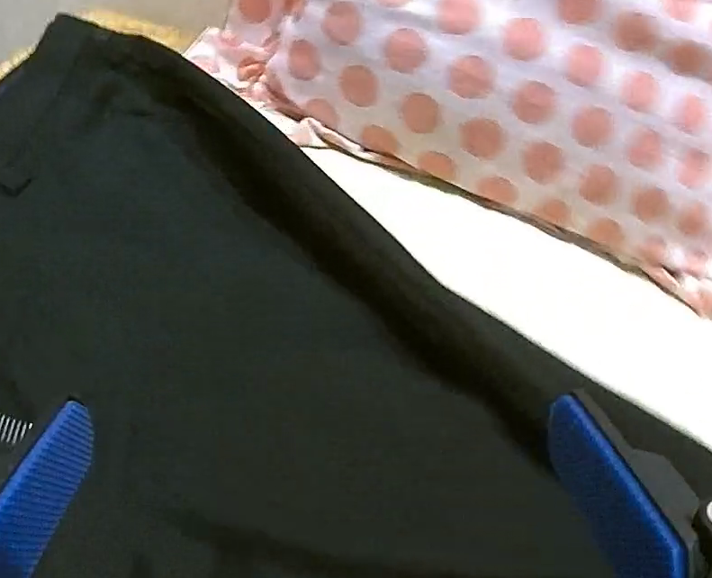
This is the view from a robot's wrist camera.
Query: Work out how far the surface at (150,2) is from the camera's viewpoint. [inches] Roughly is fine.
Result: I'd estimate 18 inches.
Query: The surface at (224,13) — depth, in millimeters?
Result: Somewhere near 445 millimeters.
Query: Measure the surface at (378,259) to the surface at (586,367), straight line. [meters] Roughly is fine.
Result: Looks like 0.15 meters.
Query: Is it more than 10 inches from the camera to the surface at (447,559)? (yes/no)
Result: no
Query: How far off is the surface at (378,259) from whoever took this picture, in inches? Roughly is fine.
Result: 10 inches.
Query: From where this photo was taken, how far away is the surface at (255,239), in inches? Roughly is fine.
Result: Somewhere near 11 inches.
